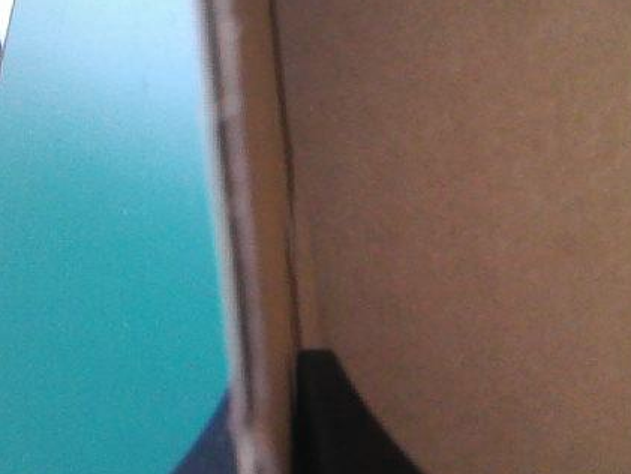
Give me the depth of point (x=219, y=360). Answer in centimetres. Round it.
around 39 cm
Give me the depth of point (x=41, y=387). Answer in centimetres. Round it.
around 48 cm
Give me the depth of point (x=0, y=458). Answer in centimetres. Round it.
around 50 cm
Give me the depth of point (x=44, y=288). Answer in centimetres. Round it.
around 47 cm
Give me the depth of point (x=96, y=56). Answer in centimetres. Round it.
around 43 cm
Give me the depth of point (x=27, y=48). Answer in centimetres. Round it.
around 47 cm
